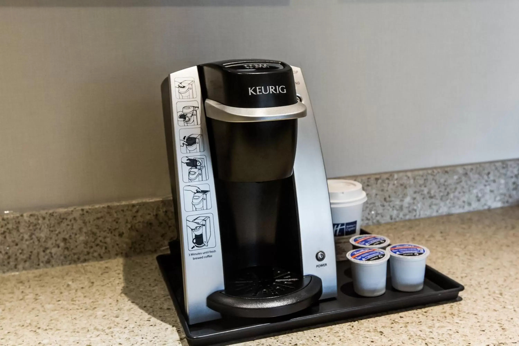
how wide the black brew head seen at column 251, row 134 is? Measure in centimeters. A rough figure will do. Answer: The black brew head seen at column 251, row 134 is approximately 10 cm in width.
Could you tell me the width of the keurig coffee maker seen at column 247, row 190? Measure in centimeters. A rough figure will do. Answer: From the image, the width of the keurig coffee maker seen at column 247, row 190 is estimated at 17 cm.
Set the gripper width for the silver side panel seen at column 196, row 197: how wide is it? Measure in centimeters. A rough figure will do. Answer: A grasp on the silver side panel seen at column 196, row 197 requires a jaw opening of about 4 cm.
